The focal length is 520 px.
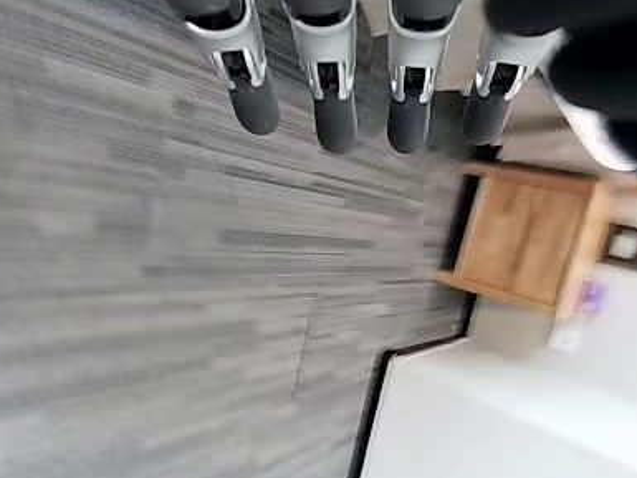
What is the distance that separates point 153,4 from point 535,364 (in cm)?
128.5

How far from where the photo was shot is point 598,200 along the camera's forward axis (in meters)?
1.132

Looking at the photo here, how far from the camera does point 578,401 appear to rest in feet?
3.787

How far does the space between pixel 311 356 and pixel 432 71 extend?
873mm

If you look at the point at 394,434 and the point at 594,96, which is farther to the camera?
the point at 394,434

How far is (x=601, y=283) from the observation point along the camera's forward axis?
1.322 m

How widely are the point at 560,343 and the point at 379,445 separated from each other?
60.4cm

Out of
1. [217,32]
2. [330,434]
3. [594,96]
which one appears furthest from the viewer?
[330,434]

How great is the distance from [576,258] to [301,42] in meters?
1.153

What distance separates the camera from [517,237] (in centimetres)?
119.5

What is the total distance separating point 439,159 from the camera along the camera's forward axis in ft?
3.632

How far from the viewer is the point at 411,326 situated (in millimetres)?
1211

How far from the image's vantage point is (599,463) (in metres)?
0.906

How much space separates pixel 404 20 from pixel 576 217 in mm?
1136

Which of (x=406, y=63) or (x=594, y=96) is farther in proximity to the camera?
(x=406, y=63)

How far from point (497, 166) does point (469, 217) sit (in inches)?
5.84

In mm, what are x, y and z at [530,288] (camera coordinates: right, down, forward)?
(500, 118, 1160)

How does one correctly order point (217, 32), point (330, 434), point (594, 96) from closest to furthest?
1. point (594, 96)
2. point (217, 32)
3. point (330, 434)

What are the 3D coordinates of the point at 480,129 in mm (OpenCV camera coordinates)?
(49, -33, 152)

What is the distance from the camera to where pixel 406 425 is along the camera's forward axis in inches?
45.76

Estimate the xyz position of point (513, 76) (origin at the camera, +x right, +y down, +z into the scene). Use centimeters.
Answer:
(4.7, -4.0, 12.1)

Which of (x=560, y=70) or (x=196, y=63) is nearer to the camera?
(x=560, y=70)

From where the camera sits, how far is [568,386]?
1.248 m
